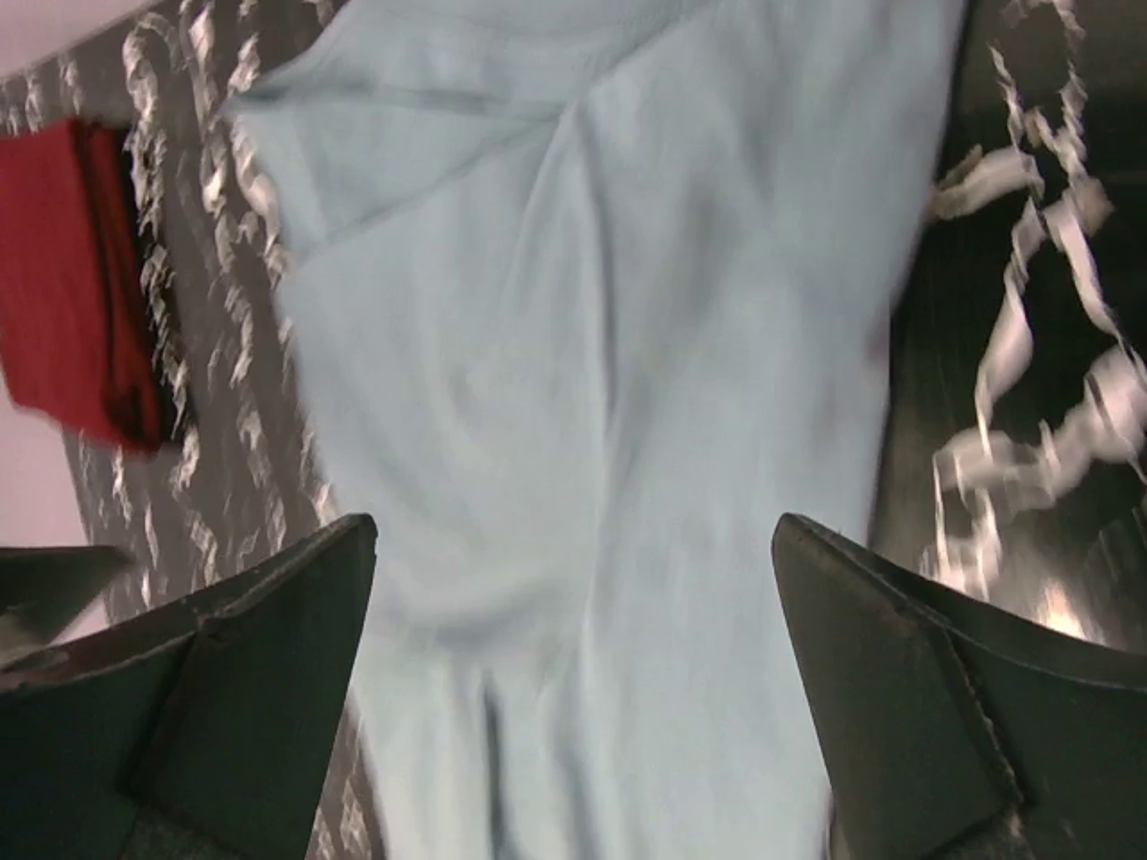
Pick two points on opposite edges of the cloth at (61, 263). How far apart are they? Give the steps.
True span ~ 20.4 cm
Edge pixels: (41, 131), (89, 433)
Span in the image = sqrt((89 - 41)**2 + (433 - 131)**2) = 306 px
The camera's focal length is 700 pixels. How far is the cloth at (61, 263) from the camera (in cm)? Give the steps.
Distance from the camera = focal length * true span / span in the image = 700 * 20.4 / 306 = 46.7 cm
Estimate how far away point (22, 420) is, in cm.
63.6
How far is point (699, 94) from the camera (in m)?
0.212
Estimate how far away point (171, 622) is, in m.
0.087
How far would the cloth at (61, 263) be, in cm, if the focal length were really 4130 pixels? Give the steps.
Distance from the camera = focal length * true span / span in the image = 4130 * 20.4 / 306 = 275.3 cm
